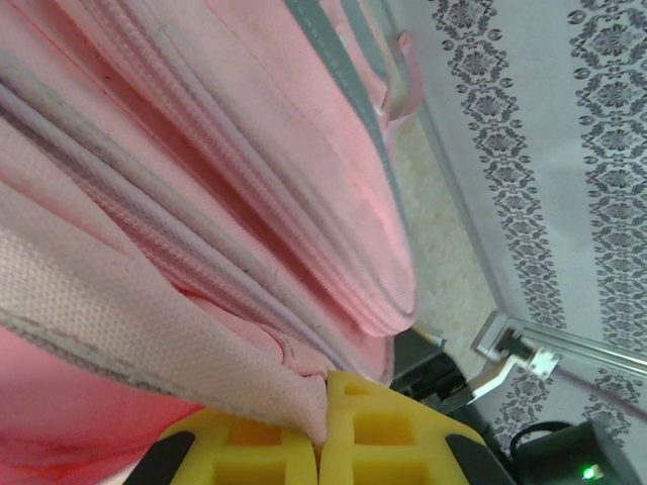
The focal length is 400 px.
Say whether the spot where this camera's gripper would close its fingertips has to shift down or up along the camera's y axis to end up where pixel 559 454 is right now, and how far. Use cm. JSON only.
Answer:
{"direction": "down", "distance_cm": 11.1}

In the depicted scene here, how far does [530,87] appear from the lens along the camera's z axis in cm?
44.9

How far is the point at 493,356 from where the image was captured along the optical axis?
0.318m

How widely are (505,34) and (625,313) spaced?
1.745ft

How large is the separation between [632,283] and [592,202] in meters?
0.179

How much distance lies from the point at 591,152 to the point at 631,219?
0.398ft

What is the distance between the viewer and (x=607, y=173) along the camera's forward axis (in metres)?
0.481

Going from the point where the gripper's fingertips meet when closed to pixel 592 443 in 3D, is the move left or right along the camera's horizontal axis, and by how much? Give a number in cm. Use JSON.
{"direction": "right", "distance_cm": 18.6}

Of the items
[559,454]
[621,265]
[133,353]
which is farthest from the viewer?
[621,265]

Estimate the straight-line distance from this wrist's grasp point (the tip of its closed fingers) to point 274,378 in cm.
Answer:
3.3

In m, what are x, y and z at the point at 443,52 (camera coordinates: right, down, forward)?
(0.152, -0.233, 0.473)

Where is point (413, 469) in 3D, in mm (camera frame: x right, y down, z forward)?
(15, 34, 60)

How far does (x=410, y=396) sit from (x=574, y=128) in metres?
0.372

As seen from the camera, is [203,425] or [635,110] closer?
[203,425]

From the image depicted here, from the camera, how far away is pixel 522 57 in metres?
0.427

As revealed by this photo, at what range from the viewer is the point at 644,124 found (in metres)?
0.413

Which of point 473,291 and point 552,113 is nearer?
point 552,113

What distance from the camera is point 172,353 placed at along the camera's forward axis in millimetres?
58

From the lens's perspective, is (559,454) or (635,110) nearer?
(559,454)

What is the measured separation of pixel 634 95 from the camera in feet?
1.299

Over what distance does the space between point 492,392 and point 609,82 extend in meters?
0.660

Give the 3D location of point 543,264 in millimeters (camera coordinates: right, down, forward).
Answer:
(396, 32, 690)

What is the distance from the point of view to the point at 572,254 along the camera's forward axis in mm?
630

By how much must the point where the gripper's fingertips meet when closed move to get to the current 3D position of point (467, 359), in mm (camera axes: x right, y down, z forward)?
(286, 182, 661)

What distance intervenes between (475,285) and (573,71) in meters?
0.403

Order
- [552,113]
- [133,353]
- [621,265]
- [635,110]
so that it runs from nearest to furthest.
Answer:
[133,353] < [635,110] < [552,113] < [621,265]

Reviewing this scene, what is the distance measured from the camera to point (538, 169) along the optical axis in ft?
1.756
